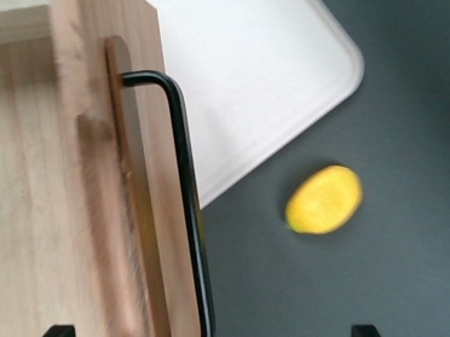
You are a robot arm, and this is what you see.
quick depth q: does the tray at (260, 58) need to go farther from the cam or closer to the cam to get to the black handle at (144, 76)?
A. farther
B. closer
B.
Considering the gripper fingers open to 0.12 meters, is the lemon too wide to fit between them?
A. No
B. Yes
A.
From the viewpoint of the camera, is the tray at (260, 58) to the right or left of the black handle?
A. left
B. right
B.
